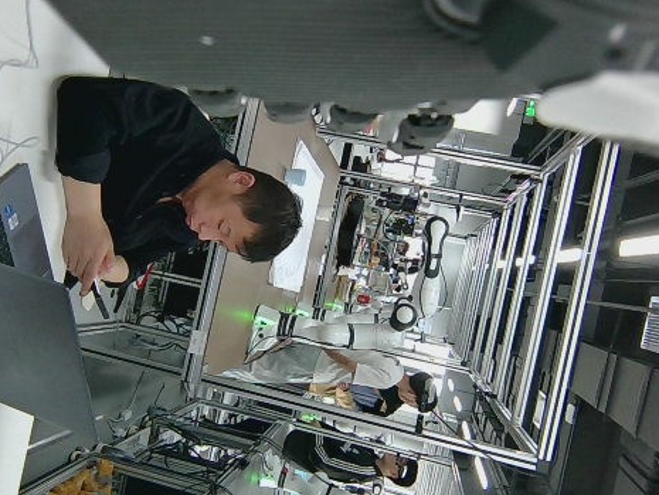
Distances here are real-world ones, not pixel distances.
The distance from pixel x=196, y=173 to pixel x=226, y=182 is 7 cm.
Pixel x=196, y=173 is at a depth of 125 cm.
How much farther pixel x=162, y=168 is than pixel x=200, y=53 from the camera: 111 cm.
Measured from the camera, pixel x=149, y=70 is 11 cm away.
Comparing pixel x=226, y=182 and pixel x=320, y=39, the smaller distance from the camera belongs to pixel x=320, y=39.
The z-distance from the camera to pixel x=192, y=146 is 123 cm.
